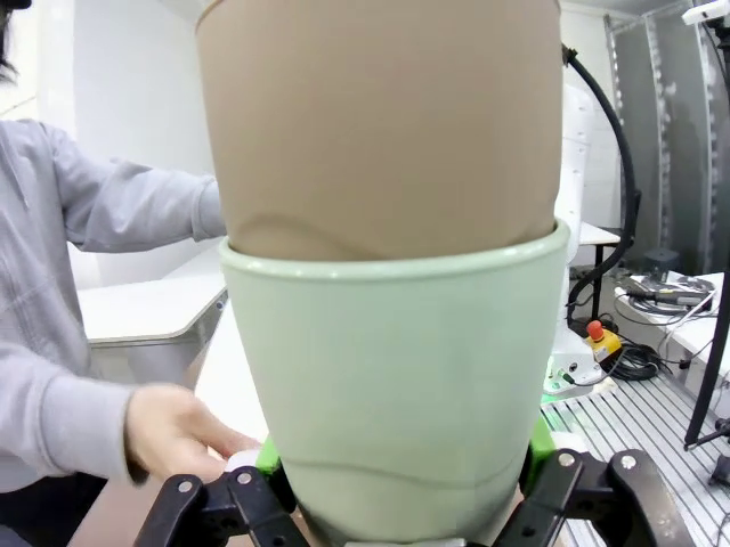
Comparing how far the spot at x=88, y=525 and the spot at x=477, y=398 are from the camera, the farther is the spot at x=88, y=525.
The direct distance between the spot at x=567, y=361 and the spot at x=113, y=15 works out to 266 cm.
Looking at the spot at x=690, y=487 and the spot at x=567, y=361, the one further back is the spot at x=567, y=361.
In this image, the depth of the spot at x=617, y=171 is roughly 349 cm.
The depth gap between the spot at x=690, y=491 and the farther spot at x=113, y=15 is 120 cm.
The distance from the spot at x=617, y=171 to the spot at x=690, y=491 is 387 cm.
